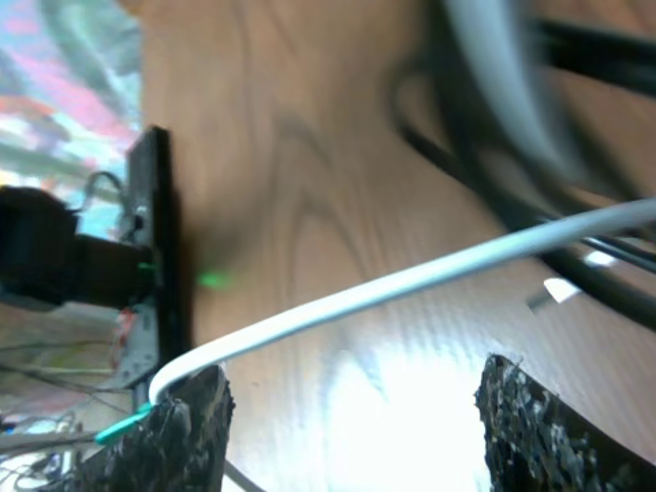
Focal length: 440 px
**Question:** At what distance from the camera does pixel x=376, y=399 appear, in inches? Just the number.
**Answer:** 10.4

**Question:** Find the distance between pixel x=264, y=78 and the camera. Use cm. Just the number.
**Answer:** 43.8

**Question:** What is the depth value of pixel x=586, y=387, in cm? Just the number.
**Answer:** 19.4

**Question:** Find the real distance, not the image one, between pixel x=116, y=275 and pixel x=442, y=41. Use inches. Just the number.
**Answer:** 13.0

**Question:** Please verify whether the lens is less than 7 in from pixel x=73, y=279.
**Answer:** no

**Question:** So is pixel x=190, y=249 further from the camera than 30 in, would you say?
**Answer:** no

